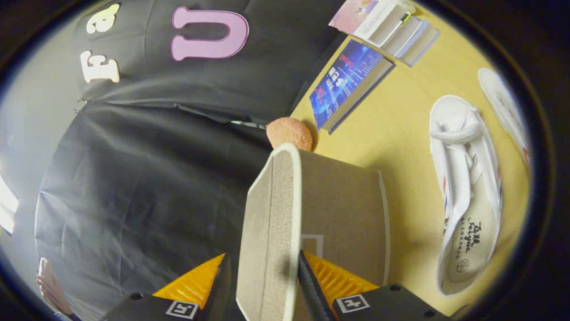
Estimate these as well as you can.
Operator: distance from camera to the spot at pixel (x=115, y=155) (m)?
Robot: 0.624 meters.
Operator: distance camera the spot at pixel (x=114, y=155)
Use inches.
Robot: 24.5 inches.
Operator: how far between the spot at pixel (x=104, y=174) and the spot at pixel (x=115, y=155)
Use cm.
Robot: 12.1 centimeters.
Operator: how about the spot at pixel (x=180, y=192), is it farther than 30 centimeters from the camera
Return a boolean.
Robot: True
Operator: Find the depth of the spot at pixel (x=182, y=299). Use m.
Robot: 0.057 meters.
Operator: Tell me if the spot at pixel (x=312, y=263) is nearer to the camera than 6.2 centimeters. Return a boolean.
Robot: False
